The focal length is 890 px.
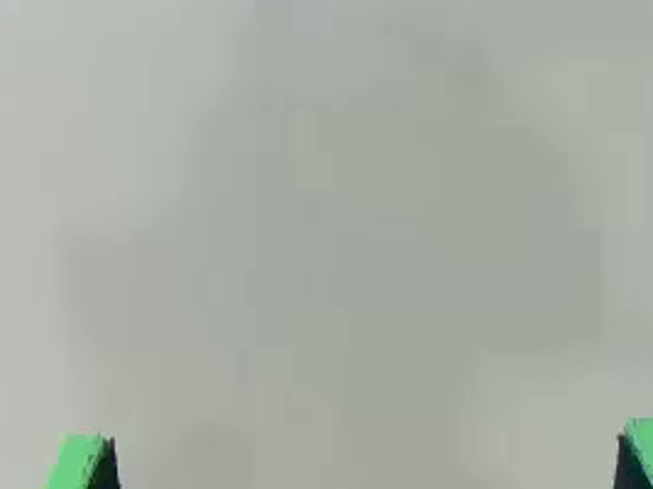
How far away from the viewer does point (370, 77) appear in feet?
0.85

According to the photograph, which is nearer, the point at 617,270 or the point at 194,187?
the point at 617,270

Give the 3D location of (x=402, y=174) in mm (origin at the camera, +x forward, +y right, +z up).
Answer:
(257, 22, 20)

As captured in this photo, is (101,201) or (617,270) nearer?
(617,270)

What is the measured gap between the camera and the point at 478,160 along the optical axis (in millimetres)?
254

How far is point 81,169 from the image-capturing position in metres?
0.27

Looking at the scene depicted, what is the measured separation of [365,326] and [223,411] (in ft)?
0.16

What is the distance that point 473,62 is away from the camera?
25.6 centimetres

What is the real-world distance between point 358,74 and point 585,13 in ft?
0.23

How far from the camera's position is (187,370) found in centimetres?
26.3

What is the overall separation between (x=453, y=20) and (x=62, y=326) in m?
0.15

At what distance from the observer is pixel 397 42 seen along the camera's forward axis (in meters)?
0.26

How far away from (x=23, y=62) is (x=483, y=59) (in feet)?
0.49

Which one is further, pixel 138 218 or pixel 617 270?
pixel 138 218

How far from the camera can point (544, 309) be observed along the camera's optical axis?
9.74 inches

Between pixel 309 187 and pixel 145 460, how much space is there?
0.10 meters

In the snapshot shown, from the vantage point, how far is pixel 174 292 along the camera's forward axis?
265 millimetres

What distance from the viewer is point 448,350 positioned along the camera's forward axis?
0.824 feet

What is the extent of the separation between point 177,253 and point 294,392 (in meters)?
0.06

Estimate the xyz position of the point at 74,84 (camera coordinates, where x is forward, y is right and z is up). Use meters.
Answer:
(0.276, -0.082, 0.051)

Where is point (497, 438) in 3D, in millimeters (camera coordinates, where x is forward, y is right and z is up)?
(247, 48, -56)
